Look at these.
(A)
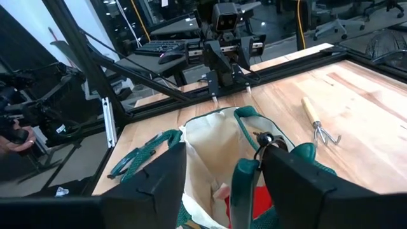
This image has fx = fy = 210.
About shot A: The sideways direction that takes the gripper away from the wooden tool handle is left.
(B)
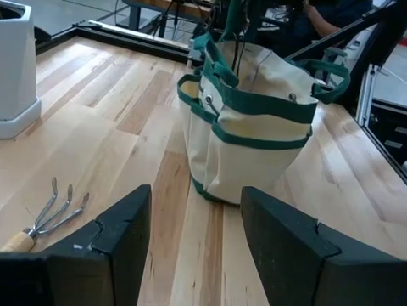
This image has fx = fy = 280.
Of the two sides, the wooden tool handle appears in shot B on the left.
